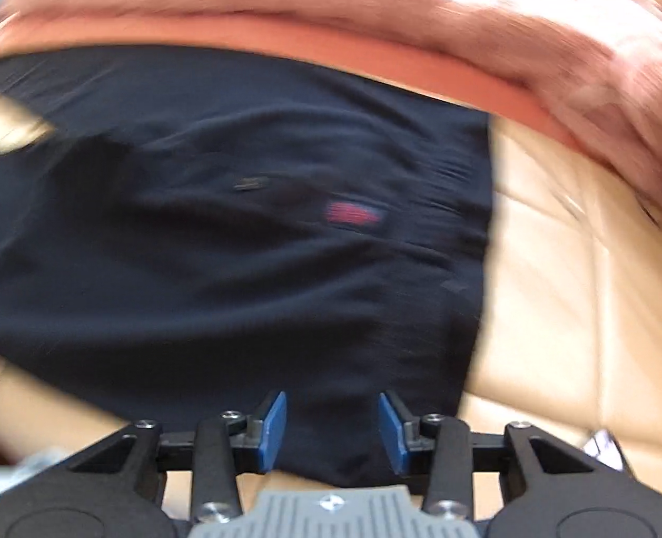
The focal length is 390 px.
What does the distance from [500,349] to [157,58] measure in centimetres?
49.2

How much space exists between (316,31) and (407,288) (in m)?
0.415

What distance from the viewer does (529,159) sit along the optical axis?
34.2 cm

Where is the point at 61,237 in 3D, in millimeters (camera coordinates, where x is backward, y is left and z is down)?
(-240, 198, -27)

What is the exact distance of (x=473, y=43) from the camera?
40.4 centimetres

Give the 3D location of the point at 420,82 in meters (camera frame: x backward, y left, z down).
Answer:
(-0.415, -0.102, -0.220)

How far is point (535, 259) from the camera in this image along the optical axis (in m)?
0.266

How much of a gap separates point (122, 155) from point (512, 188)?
32.0cm

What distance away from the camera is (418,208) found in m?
0.261

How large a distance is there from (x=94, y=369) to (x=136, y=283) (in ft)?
0.197

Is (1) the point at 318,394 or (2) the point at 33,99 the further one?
(2) the point at 33,99

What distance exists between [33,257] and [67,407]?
4.82 inches

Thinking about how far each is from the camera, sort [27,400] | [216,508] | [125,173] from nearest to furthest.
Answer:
1. [216,508]
2. [27,400]
3. [125,173]

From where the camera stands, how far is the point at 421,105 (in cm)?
34.3

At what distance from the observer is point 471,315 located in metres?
0.224

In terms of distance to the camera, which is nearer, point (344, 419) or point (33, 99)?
point (344, 419)

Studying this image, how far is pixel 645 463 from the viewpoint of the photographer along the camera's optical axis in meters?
0.179

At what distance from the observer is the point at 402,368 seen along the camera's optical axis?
0.201 metres

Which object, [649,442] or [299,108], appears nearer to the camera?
[649,442]

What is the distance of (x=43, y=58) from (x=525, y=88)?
28.90 inches

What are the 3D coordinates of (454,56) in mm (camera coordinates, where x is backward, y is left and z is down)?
(-443, -159, -281)

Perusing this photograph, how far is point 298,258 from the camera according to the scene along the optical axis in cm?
23.1

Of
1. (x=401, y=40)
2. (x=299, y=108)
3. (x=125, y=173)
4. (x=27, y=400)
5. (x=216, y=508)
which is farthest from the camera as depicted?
(x=401, y=40)
